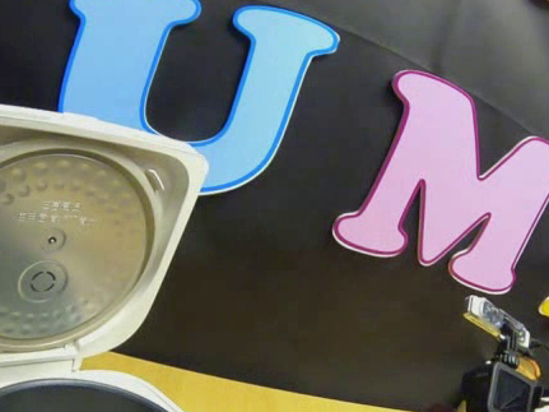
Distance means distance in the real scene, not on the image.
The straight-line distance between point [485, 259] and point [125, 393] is 57.5cm.
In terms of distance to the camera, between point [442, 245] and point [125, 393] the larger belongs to point [442, 245].
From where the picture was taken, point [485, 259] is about 60.5cm away.
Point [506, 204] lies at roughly 57.6cm from the camera.
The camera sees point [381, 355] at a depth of 66.0cm.
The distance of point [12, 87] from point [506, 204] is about 72.6cm.
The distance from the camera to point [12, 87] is 44.7cm.
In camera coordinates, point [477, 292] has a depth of 62.6cm.
